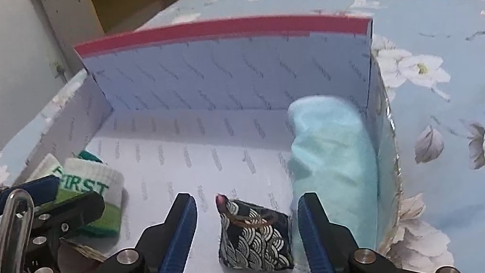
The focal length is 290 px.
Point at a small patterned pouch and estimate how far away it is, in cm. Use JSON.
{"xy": [254, 241], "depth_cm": 13.7}
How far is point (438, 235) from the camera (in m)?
0.140
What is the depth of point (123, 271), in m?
0.068
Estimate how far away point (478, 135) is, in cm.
17.7
